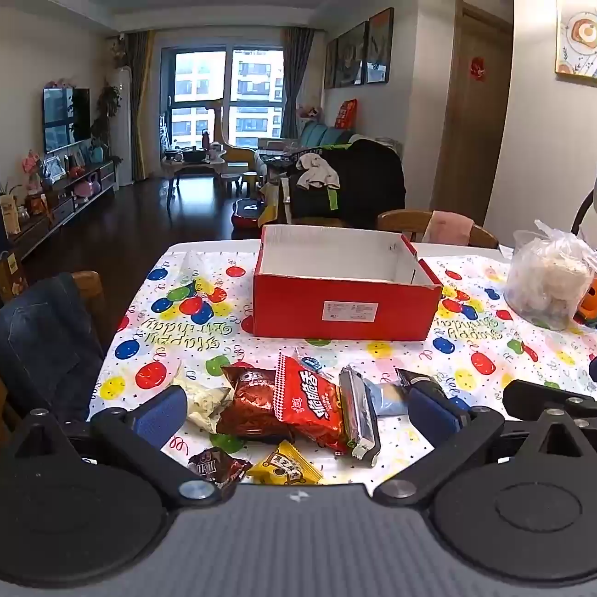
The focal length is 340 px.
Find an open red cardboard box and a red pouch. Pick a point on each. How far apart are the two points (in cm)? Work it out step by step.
Open red cardboard box: pixel (343, 308), depth ~ 49.7 cm
Red pouch: pixel (309, 402), depth ~ 35.2 cm
Difference in the image plane ~ 11.2 cm
Depth difference = 49.7 - 35.2 = 14.5 cm
Straight-line distance = sqrt(difference in the image plane**2 + depth difference**2) = sqrt(11.2**2 + 14.5**2) = 18.3 cm
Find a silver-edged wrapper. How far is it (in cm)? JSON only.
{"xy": [359, 418], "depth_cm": 35.2}
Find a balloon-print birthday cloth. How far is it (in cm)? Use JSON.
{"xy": [192, 317], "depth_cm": 55.5}
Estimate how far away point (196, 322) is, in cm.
54.3
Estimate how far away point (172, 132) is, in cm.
447.9
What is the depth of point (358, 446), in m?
0.33
